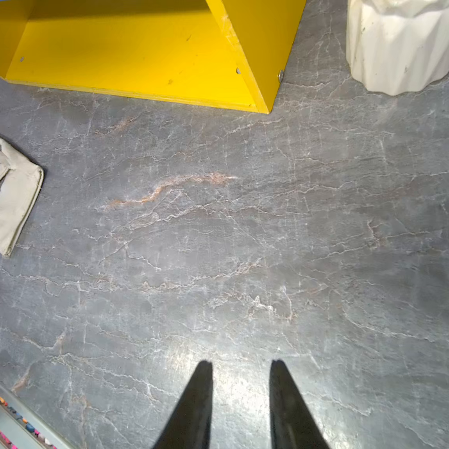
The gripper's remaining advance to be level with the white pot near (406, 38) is 14.7cm.
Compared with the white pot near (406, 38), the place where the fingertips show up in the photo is lower.
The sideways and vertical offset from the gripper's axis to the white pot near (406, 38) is 11.0cm to the right and 11.5cm up.
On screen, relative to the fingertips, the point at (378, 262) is higher.
